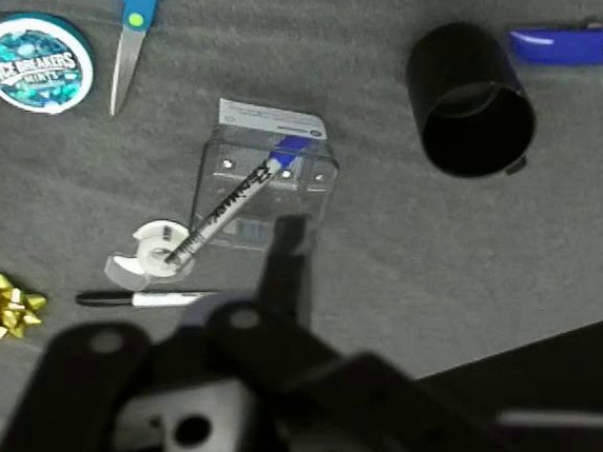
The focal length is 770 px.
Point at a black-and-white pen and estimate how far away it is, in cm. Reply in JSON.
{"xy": [116, 298], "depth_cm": 72.9}
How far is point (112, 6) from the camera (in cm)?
56.5
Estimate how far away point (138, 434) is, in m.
0.10
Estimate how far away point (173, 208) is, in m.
0.68
